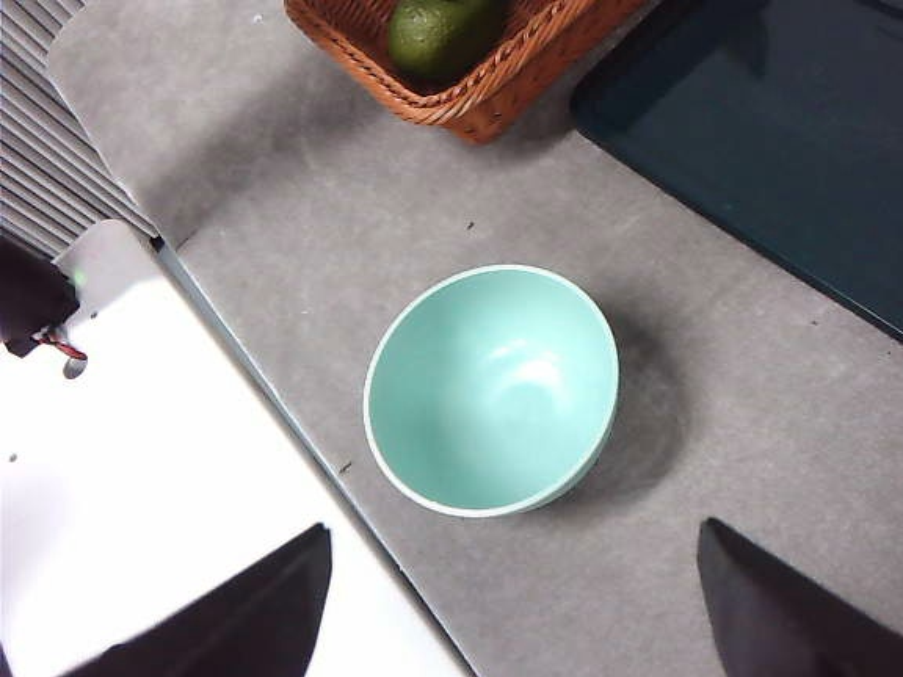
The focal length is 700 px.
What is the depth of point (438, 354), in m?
0.358
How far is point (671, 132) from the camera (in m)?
0.398
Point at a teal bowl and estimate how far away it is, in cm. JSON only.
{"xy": [489, 400], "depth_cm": 36.7}
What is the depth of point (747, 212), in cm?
36.5
